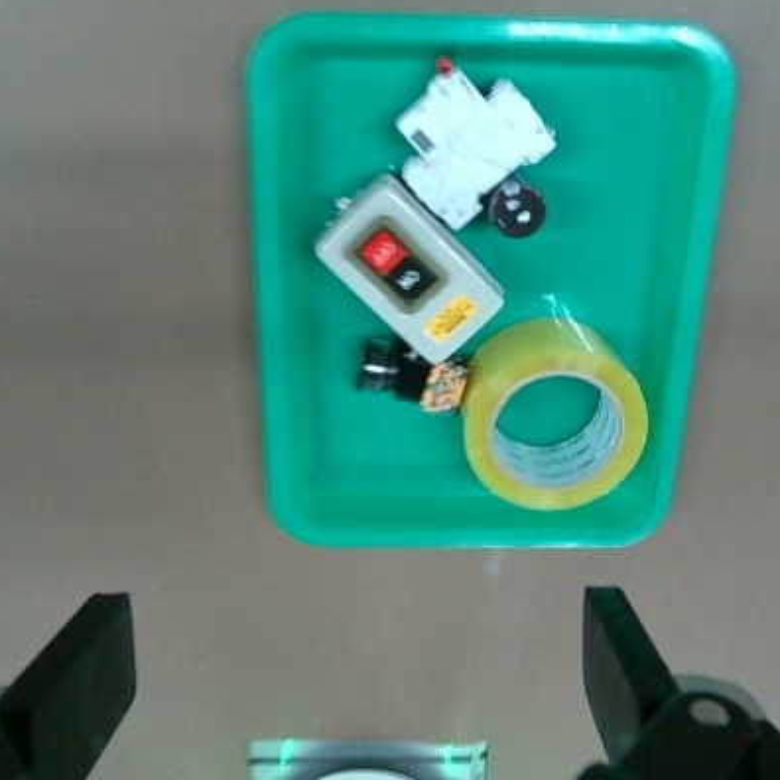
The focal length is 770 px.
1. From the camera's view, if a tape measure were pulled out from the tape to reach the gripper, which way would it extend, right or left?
Left
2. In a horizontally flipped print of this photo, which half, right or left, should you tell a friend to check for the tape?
Left
